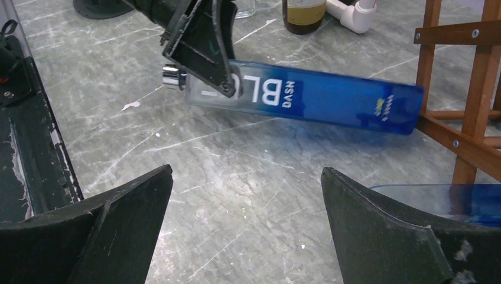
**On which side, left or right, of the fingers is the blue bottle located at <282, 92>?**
right

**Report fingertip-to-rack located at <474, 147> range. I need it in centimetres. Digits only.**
22.5

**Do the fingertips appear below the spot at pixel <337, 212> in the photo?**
no

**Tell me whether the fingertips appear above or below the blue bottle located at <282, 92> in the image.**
below

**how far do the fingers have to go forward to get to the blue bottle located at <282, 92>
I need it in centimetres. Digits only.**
15.2

